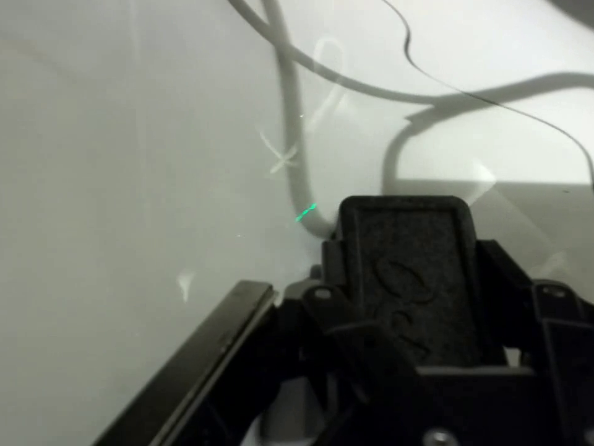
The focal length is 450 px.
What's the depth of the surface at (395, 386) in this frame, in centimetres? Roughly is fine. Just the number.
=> 8
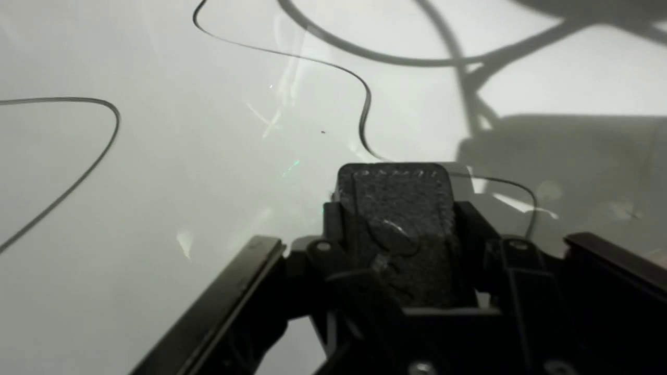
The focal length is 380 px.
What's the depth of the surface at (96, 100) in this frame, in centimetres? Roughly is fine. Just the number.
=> 21
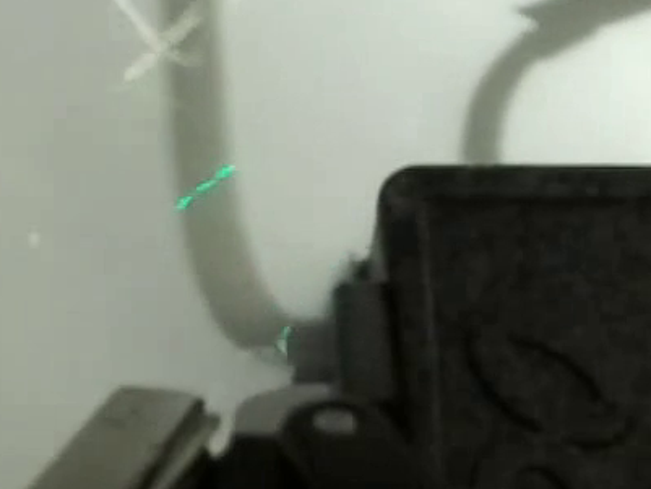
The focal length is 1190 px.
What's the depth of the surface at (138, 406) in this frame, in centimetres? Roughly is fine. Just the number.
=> 12
